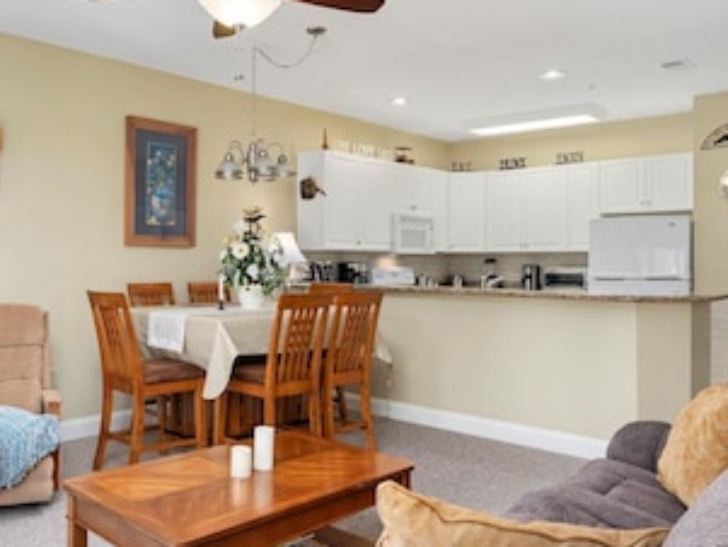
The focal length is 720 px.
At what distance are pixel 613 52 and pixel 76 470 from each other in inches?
169

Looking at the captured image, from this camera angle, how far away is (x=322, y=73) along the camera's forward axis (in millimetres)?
5381

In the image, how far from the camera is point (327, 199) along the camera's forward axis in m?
6.37

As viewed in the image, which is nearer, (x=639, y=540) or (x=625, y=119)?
(x=639, y=540)

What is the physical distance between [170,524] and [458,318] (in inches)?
135

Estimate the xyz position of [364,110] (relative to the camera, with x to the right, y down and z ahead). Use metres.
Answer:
(-0.04, -1.51, 6.70)

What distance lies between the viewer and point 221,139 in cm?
567

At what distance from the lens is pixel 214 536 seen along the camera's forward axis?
78.8 inches

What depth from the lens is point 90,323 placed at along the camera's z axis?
15.4 feet

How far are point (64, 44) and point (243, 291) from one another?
200 cm

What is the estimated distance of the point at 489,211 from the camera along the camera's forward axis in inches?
314

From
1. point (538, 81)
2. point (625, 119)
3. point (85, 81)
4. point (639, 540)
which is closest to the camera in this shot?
point (639, 540)

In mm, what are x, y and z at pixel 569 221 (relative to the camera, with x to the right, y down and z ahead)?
(1959, -521, 7546)

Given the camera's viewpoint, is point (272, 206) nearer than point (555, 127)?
Yes

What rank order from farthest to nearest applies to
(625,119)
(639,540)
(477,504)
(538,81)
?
(625,119), (538,81), (477,504), (639,540)

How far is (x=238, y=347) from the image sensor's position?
3.99 meters

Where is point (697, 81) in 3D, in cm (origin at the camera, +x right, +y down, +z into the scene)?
(245, -146, 592)

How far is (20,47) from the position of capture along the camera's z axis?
13.8 feet

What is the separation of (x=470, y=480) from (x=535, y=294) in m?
1.34

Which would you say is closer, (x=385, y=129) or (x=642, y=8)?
(x=642, y=8)

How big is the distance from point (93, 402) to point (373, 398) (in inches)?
83.5

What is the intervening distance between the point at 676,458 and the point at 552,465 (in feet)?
6.59

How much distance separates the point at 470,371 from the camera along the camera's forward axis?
5.15 meters
